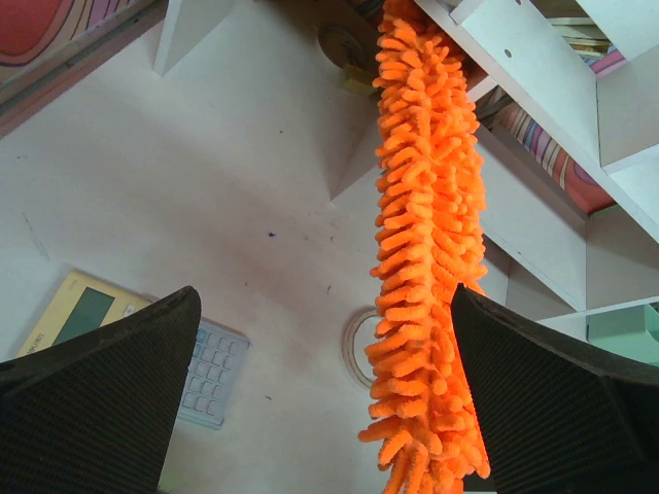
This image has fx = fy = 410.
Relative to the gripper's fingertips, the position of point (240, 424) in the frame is lower.
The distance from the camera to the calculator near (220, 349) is 35.7 cm.
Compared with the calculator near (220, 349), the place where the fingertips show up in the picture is higher.
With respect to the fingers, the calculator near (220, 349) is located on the left.
